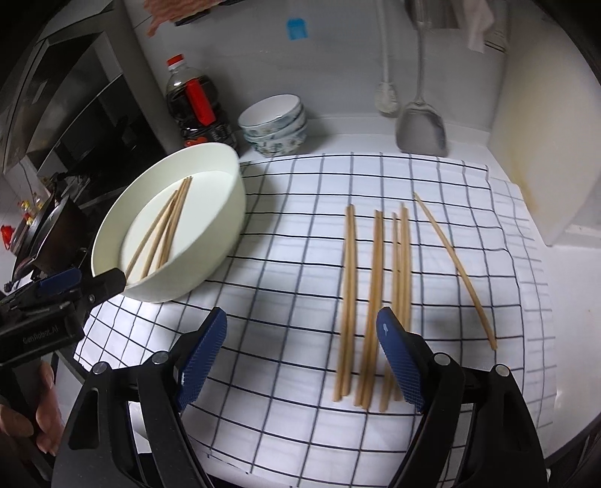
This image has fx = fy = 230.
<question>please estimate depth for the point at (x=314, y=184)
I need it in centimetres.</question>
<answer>It's 34.6 centimetres away.</answer>
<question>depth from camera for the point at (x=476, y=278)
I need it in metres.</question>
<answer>Close to 0.221 metres.</answer>
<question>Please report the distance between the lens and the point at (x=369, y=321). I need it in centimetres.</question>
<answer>About 22.5 centimetres.</answer>
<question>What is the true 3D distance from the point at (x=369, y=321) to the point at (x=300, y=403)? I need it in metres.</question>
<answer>0.109 metres or so.</answer>
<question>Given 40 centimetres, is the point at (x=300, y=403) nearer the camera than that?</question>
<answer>Yes.</answer>
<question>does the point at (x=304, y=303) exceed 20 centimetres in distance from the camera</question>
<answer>Yes.</answer>
